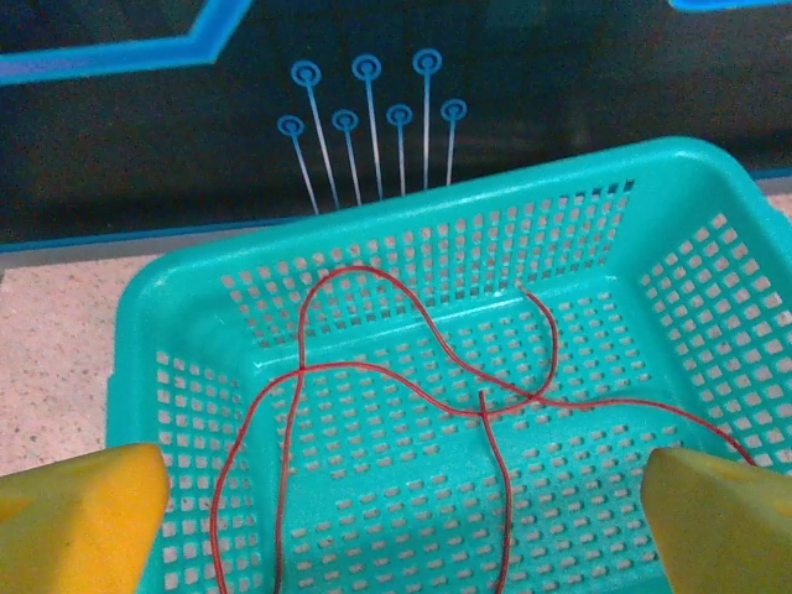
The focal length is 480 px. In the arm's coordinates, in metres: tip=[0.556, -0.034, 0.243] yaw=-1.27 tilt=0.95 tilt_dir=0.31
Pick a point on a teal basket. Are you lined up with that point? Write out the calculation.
Teal basket: at (652, 246)
Spot straight below the gripper: (408, 520)
Error right in the picture ≈ 0.162 m
Error up in the picture ≈ 0.164 m
Picture right, in the arm's axes = (cos(yaw), sin(yaw)) = (cos(-1.27), sin(-1.27)) = (0.296, -0.955)
Picture up, in the arm's axes = (-sin(yaw), cos(yaw)) = (0.955, 0.296)
Move = error right × picture right + error up × picture up = 0.162 × (0.296, -0.955) + 0.164 × (0.955, 0.296) = (0.205, -0.106) m
Goal = tip + move = (0.556, -0.034) + (0.205, -0.106) = (0.761, -0.140) m
Length of the move = √(0.205² + (-0.106)²) = 0.231 m
Lined up (within 0.02 m)? 0.231 ≥ 0.02, so no
